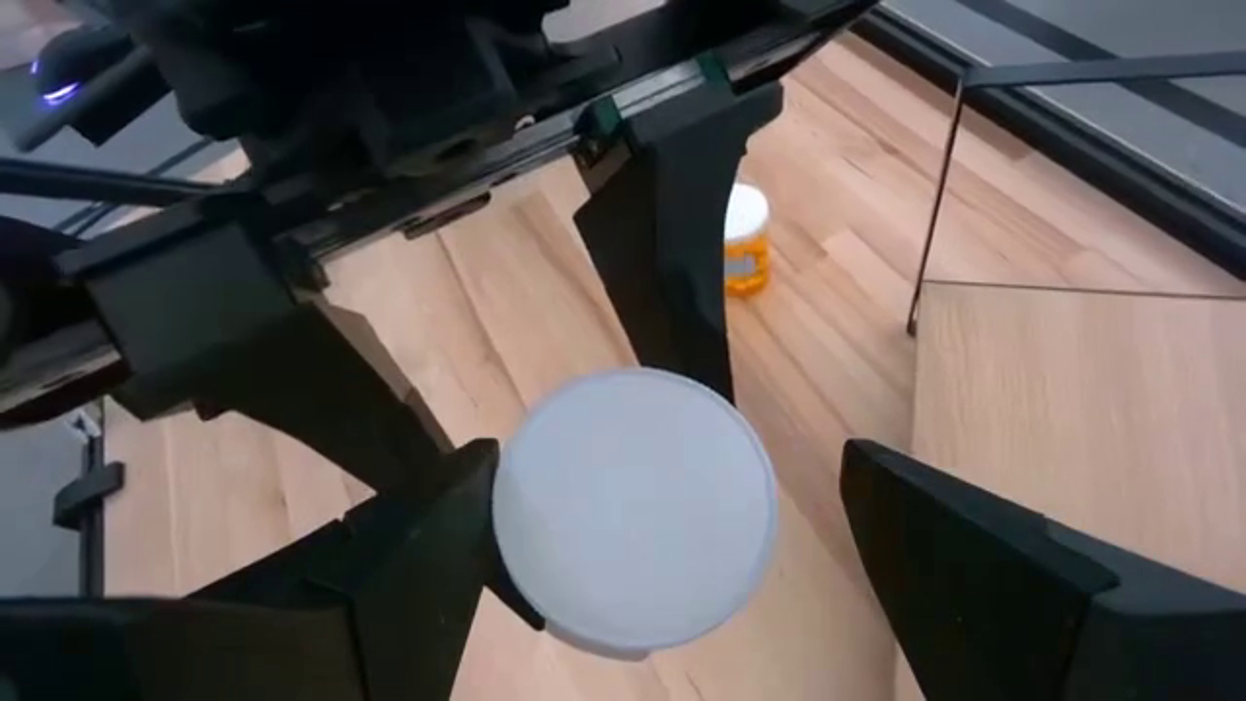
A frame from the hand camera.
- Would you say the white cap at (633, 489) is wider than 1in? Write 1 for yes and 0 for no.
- 1
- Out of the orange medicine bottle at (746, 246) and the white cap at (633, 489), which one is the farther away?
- the orange medicine bottle
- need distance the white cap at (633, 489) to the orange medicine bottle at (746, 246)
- around 0.308m
